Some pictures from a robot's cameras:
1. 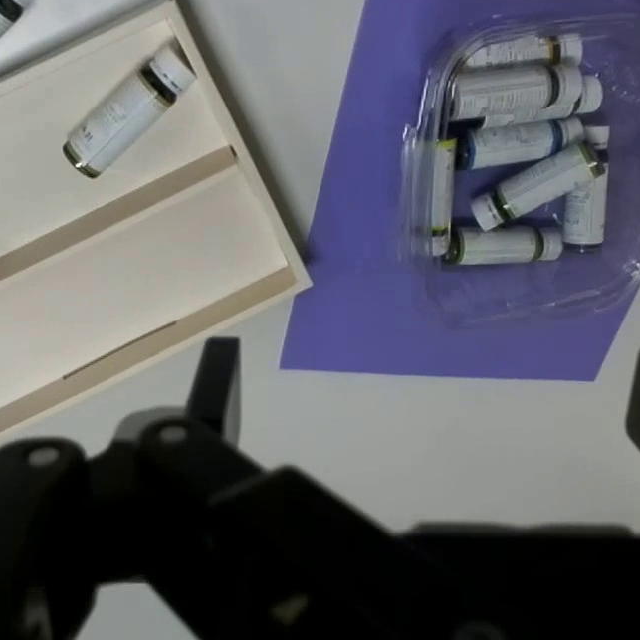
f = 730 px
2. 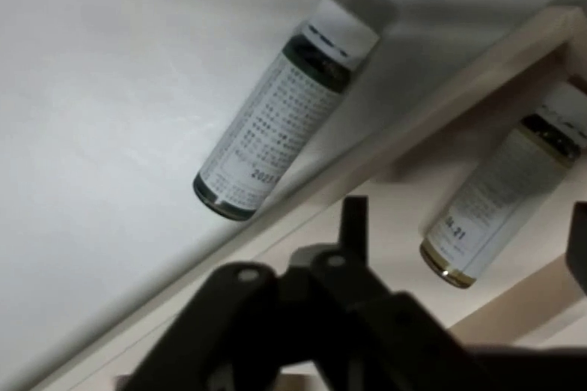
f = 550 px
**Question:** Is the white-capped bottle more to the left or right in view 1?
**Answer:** left

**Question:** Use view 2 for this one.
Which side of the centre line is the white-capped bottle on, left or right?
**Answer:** right

